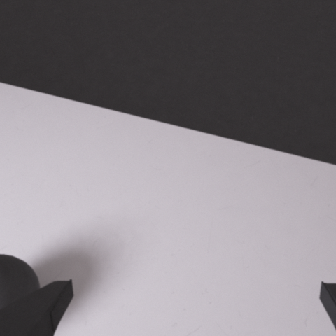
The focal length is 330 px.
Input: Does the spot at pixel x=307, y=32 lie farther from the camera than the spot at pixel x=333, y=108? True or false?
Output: true
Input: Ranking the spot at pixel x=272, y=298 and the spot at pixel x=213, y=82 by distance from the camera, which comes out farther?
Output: the spot at pixel x=213, y=82
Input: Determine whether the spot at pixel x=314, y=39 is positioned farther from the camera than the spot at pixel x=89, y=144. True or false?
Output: true
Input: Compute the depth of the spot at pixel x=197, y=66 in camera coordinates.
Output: roughly 2.26 m
